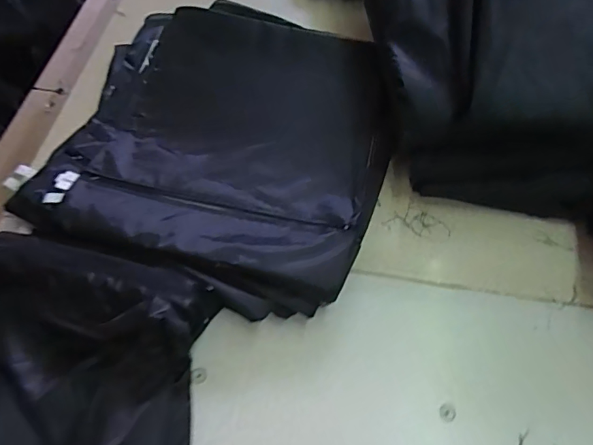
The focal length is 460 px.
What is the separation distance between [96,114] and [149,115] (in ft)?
0.183

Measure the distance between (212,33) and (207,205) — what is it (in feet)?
0.799

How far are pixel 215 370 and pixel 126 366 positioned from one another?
75mm

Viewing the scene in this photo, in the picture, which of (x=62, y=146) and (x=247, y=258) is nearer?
(x=247, y=258)

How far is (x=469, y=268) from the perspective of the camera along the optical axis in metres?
0.452

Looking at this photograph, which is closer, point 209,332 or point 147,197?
point 209,332

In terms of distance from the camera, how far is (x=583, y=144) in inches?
16.41

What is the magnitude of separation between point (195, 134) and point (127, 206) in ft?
0.391

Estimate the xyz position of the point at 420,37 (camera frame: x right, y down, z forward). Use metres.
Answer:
(0.132, -0.196, 0.476)

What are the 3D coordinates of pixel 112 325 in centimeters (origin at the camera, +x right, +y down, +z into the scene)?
(-15.0, 8.4, 38.4)

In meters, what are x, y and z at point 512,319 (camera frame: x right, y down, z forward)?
(0.207, 0.093, 0.431)

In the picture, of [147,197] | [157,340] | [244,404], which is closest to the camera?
[157,340]

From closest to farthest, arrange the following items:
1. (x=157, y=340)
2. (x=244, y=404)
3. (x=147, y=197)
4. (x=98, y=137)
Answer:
1. (x=157, y=340)
2. (x=244, y=404)
3. (x=147, y=197)
4. (x=98, y=137)

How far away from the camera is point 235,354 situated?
16.50 inches

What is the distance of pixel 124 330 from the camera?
0.381 m

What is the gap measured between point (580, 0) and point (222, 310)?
17.75 inches

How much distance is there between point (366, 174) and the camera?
19.19 inches

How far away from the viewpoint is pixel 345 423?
0.399 m

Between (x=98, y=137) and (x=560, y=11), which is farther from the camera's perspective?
(x=98, y=137)

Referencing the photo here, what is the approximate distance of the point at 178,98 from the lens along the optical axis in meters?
0.545

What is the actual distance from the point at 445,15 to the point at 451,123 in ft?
0.420

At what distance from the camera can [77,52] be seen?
1.939 feet

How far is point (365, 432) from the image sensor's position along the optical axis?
39.5 centimetres
